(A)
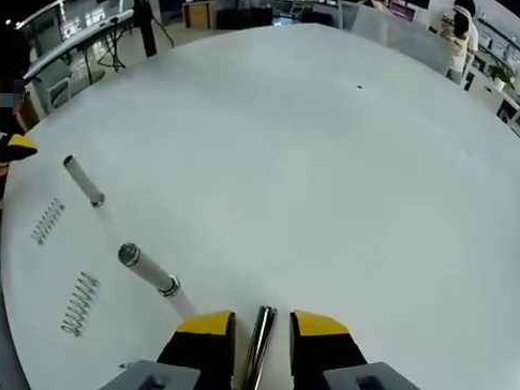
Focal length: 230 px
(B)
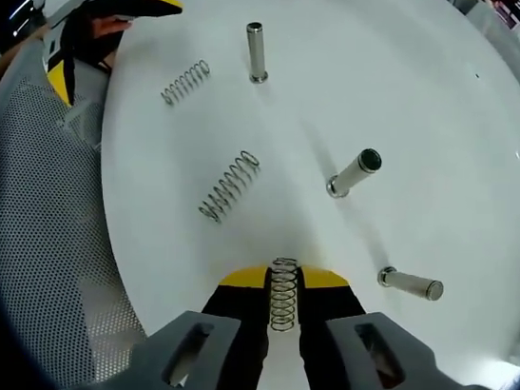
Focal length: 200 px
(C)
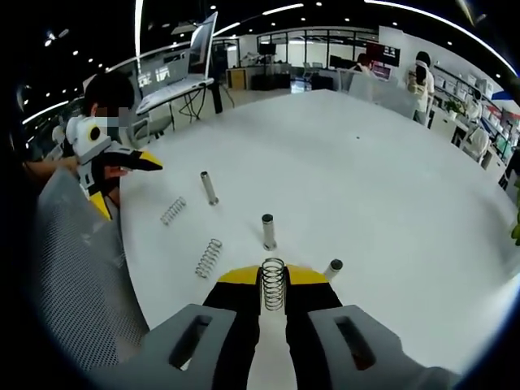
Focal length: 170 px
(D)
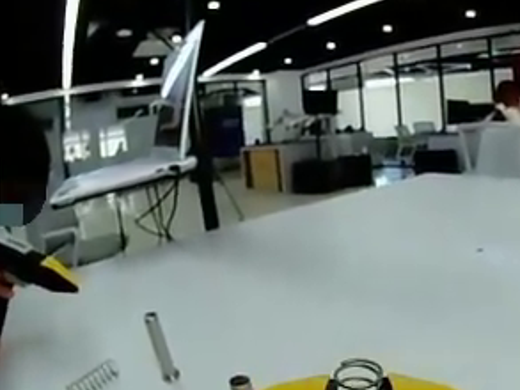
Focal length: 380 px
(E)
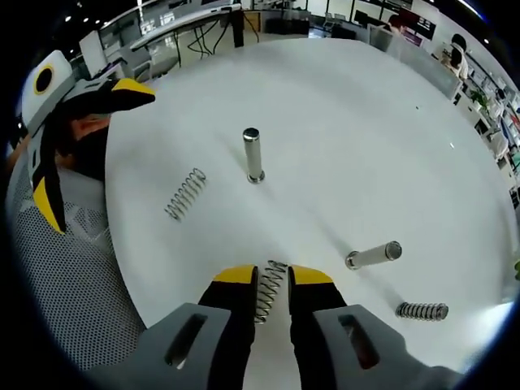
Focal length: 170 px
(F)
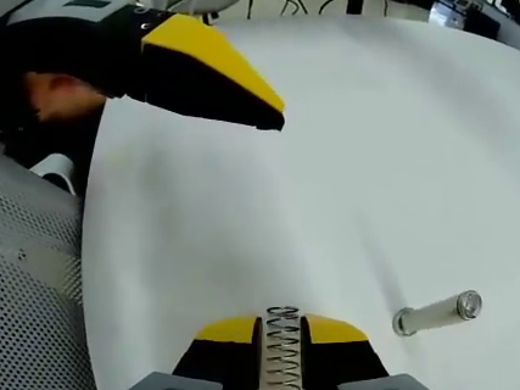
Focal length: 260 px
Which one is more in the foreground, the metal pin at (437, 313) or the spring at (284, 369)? the metal pin
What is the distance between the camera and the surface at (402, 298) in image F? 0.118 metres
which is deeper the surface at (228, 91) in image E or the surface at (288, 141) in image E the surface at (228, 91) in image E
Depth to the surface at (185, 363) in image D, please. 0.301 metres
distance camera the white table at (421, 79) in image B 0.152 metres
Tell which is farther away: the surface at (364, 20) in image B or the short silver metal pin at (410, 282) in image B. the surface at (364, 20) in image B
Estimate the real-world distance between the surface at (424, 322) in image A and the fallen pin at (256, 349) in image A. 0.125 metres
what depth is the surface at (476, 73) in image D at 4.533 metres
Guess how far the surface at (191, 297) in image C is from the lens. 0.158 metres
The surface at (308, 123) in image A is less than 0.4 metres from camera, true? yep
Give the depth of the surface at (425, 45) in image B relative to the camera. 0.166 metres
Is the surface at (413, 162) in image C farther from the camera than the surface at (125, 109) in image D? nope
